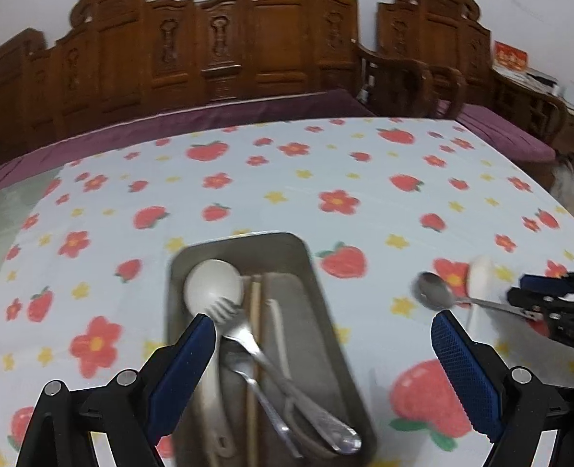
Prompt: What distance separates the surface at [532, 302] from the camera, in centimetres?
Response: roughly 17.4 centimetres

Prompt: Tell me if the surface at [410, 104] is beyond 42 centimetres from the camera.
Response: yes

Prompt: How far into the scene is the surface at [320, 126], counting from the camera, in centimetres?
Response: roughly 59.0 centimetres

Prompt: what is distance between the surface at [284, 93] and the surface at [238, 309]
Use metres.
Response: roughly 1.105 metres

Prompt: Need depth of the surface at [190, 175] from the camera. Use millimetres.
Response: roughly 457 millimetres

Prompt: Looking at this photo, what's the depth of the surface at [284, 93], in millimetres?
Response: roughly 1141 millimetres

